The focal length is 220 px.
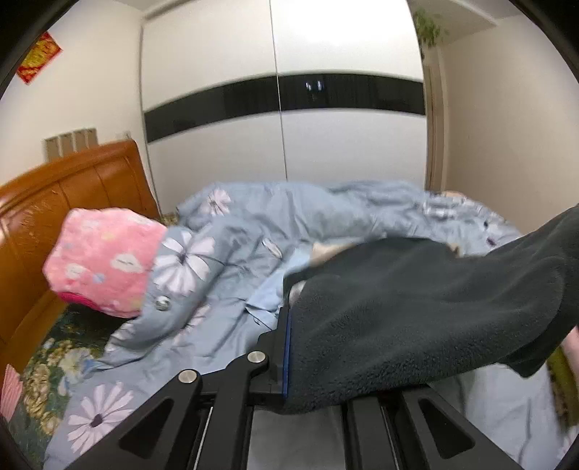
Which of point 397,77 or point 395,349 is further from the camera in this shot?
point 397,77

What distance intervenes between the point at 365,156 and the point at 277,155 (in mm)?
562

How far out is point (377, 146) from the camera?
1.242 m

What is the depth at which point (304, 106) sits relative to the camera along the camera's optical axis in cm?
114.2

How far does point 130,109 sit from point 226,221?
1371mm

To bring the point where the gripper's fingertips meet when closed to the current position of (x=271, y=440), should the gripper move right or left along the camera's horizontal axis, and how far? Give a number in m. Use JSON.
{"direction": "left", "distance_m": 0.030}

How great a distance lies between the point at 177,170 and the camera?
1355 millimetres

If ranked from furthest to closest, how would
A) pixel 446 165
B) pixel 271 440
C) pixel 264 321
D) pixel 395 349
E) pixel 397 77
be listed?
pixel 446 165
pixel 397 77
pixel 264 321
pixel 271 440
pixel 395 349

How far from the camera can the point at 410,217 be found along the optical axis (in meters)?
0.734

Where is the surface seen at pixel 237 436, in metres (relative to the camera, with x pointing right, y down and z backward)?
(-0.014, 0.047, -0.042)

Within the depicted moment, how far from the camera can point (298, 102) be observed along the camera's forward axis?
3.714 feet

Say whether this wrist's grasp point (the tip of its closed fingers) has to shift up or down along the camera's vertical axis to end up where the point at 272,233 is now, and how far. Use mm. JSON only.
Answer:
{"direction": "up", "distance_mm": 100}

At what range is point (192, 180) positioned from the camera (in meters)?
1.392

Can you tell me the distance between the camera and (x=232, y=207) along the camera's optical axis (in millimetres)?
704

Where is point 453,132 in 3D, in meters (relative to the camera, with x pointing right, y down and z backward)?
(2.015, -1.529, -1.937)

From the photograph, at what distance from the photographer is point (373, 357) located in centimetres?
6.8

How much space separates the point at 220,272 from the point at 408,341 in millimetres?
534

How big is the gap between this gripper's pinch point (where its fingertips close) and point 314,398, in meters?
0.069

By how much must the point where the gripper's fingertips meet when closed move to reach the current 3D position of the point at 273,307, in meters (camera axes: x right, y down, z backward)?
(-0.041, 0.079, -0.339)

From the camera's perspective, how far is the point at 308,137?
124.6 centimetres

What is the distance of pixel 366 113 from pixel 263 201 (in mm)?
996

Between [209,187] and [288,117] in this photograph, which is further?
[288,117]

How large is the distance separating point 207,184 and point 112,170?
681 millimetres

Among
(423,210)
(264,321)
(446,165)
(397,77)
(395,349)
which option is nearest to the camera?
(395,349)

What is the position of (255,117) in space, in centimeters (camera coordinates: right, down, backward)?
(-23.1, -85.6, -118.5)

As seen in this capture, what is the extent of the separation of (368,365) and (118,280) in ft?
1.735
